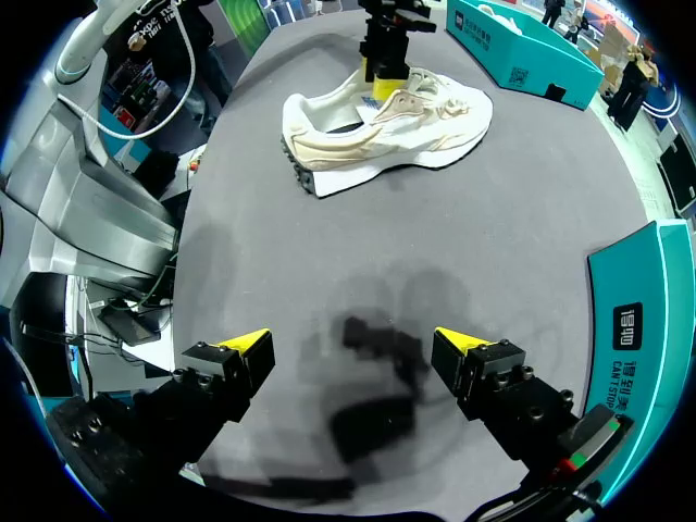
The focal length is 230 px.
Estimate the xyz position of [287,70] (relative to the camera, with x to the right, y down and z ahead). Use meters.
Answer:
(-0.156, -0.429, 0.411)

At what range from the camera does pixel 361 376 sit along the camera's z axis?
0.703 ft

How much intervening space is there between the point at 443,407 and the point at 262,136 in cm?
46.6

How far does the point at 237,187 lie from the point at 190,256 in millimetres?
131

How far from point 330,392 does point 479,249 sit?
0.228m

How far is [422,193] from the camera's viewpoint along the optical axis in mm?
264

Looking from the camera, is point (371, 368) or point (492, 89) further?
point (492, 89)

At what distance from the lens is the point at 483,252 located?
23.1 cm

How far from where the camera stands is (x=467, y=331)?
0.211 metres

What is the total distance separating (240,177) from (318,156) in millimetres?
162

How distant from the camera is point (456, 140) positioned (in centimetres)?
23.5

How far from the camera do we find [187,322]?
0.263 m

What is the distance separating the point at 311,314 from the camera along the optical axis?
0.242 m

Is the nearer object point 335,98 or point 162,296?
point 335,98

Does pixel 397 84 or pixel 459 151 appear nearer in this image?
pixel 397 84

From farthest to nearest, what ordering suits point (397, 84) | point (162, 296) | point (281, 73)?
point (162, 296)
point (281, 73)
point (397, 84)

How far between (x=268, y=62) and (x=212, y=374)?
712mm

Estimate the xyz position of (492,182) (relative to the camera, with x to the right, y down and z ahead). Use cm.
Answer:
(18.3, -8.9, 25.3)

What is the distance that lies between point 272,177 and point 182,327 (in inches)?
10.48

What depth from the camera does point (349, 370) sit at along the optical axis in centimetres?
21.8

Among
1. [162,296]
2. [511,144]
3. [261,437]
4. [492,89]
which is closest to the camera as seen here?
[261,437]

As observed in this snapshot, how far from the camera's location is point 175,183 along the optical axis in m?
0.679

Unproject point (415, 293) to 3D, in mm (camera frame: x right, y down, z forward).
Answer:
(66, 45, 232)
